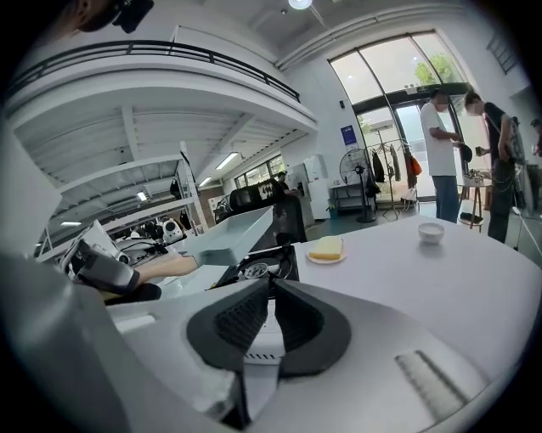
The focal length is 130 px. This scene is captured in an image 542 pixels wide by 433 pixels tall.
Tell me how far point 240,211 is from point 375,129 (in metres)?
3.837

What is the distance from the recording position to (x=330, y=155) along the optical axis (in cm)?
309.6

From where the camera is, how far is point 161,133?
1.631 meters

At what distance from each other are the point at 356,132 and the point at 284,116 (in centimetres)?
188.8

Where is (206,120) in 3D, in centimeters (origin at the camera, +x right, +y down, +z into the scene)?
(-118.3, -174.7, 187.4)

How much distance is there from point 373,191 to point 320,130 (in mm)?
2114

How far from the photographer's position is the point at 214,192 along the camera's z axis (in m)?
4.860

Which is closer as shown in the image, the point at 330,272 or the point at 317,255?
the point at 330,272

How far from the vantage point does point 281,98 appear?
183.2 cm

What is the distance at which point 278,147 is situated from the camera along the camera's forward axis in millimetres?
3928

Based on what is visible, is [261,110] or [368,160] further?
[368,160]

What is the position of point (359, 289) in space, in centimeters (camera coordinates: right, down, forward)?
(20.8, 17.2, 24.1)

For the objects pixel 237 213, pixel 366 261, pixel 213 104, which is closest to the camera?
pixel 366 261

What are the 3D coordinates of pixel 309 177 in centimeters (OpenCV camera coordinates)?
(104.5, -104.6, 331.2)

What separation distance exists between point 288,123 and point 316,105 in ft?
4.752

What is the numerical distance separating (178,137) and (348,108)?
3979mm

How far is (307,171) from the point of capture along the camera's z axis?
3.300m

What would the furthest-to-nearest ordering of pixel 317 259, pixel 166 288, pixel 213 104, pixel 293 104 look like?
pixel 293 104 → pixel 213 104 → pixel 166 288 → pixel 317 259

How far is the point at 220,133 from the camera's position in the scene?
2495 mm

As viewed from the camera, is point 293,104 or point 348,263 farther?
point 293,104

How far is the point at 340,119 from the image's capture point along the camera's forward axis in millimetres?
2586

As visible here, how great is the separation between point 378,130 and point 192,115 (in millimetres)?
4047

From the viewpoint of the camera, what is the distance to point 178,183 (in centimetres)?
140.9
